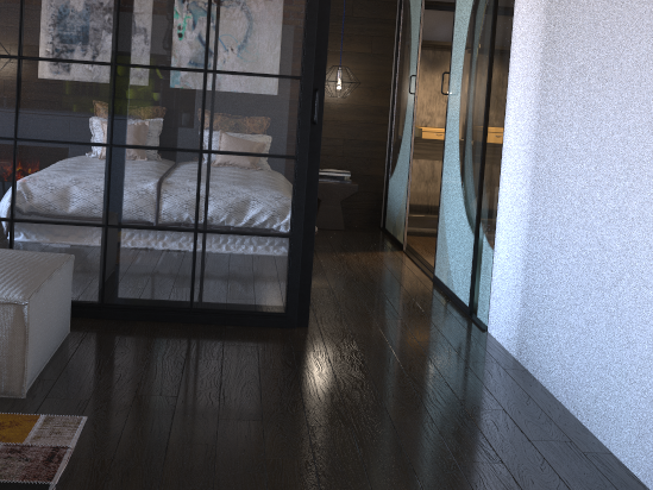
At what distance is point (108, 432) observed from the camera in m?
3.40

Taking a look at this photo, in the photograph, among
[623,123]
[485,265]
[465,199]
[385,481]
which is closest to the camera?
[385,481]

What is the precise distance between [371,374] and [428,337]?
2.66 feet

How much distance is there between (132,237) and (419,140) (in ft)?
13.8

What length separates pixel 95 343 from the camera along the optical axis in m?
4.52

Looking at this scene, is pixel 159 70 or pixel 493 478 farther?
pixel 159 70

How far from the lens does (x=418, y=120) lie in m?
9.20

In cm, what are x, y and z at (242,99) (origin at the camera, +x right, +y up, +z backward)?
(-39, 68, -490)

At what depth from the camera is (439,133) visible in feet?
28.7

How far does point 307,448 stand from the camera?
3.37m

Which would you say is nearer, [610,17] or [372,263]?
[610,17]

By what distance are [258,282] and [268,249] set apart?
0.54 feet

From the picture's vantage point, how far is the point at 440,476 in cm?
321

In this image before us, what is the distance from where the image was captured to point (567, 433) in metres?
3.72

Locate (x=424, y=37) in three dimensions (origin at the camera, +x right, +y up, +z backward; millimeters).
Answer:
(852, 1812, -9111)

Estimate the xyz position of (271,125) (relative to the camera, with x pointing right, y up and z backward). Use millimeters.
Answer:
(-257, 561, -4927)

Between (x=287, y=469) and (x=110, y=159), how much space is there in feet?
7.17

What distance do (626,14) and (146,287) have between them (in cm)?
255

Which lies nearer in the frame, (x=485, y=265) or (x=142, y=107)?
(x=142, y=107)

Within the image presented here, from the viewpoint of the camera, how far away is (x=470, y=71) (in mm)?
5942

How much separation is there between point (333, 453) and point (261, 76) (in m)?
2.13

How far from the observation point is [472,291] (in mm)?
5625

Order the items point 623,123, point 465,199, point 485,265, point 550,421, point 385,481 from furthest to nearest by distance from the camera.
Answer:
point 465,199 > point 485,265 > point 550,421 > point 623,123 > point 385,481
